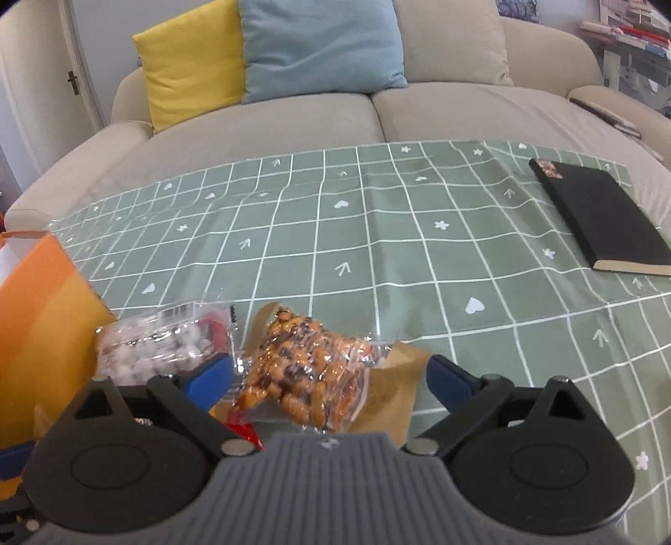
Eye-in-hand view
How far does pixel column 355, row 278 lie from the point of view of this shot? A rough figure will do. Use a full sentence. Pixel column 355, row 278 appears at a camera distance of 24 centimetres.
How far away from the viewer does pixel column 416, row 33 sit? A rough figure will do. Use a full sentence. As far as I can tell, pixel column 416, row 33 is 63 centimetres from the camera.
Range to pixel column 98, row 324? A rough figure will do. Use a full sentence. Pixel column 98, row 324 appears at a camera distance of 20 centimetres.
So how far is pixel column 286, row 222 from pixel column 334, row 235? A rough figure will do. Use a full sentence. Pixel column 334, row 235 lies at a distance from pixel column 286, row 222 of about 6 centimetres.
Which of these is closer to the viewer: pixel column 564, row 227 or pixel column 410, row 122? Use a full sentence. For pixel column 564, row 227 versus pixel column 410, row 122, closer to the camera is pixel column 564, row 227.
